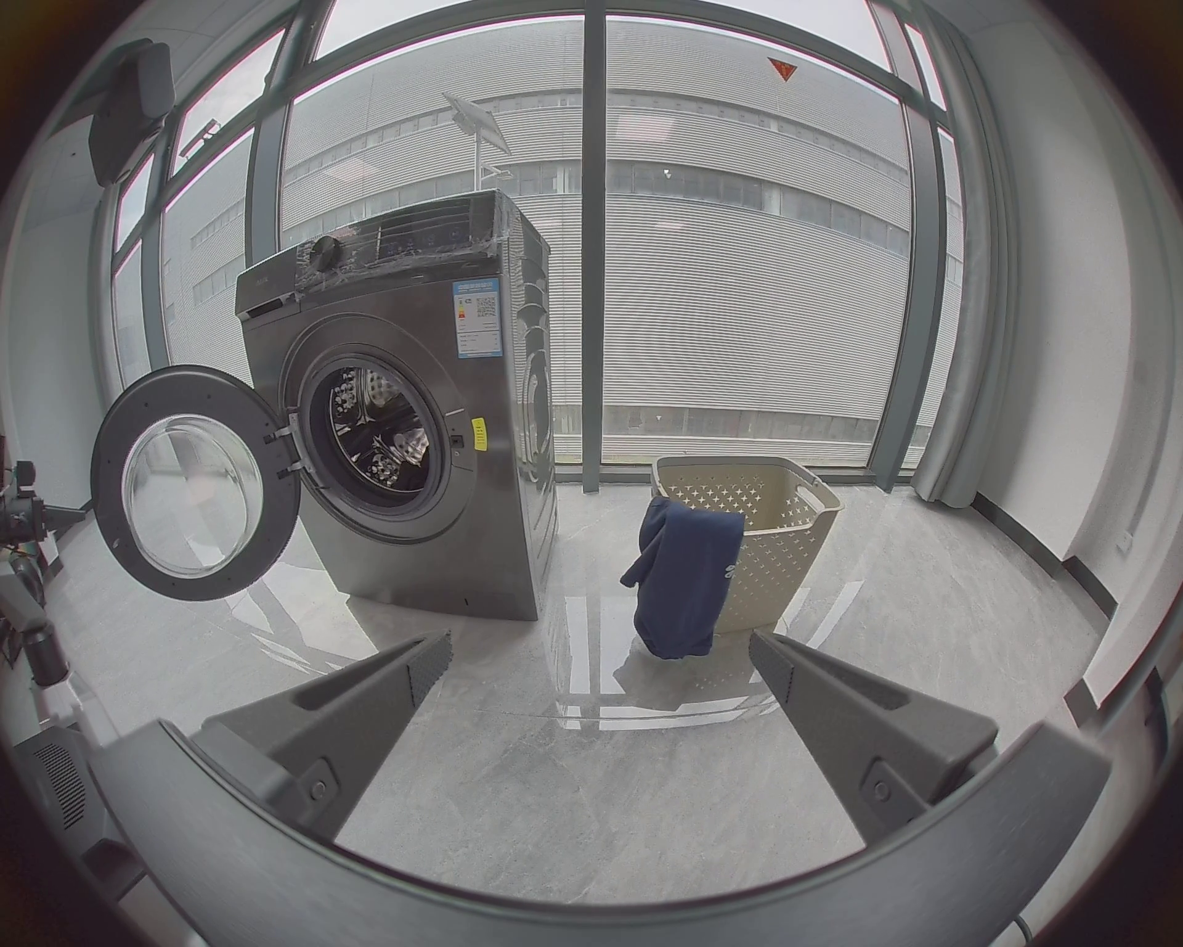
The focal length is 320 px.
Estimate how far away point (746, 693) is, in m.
0.540
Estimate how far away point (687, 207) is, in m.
0.932
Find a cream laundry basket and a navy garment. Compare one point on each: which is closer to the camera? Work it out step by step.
Cream laundry basket: pixel (786, 508), depth ~ 73.5 cm
Navy garment: pixel (684, 570), depth ~ 51.5 cm
Depths: 51.5 < 73.5
Closer to the camera: navy garment
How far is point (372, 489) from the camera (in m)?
0.624
